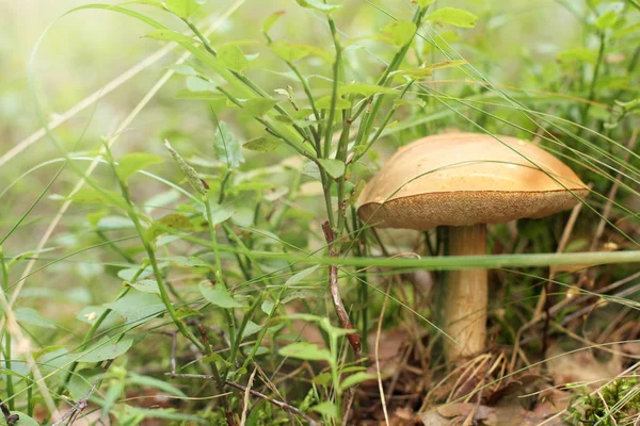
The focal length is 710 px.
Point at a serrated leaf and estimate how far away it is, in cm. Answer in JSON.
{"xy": [298, 51], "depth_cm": 23.5}
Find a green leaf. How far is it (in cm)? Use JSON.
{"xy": [430, 68], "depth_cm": 25.2}
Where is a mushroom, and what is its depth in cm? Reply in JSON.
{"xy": [466, 208], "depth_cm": 28.9}
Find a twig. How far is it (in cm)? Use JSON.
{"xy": [337, 294], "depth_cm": 26.8}
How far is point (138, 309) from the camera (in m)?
0.266
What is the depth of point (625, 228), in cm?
39.6
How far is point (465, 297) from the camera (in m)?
0.351
